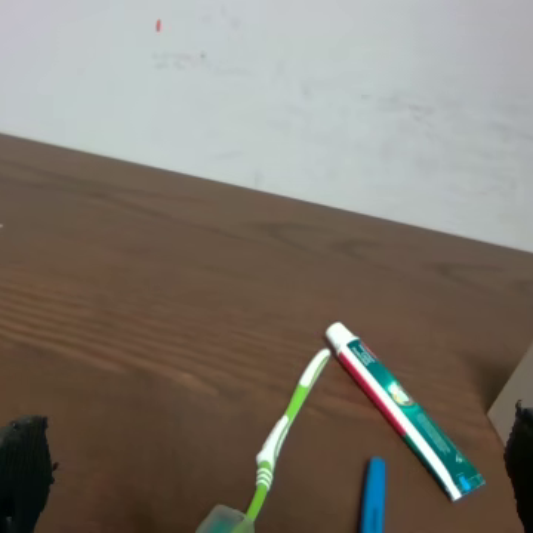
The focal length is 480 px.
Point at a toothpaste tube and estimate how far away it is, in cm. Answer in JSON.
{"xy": [446, 461], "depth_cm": 29.5}
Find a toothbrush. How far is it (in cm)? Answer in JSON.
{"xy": [268, 456], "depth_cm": 27.7}
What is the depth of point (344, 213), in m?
0.611
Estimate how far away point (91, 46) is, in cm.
56.1
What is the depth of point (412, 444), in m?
0.305
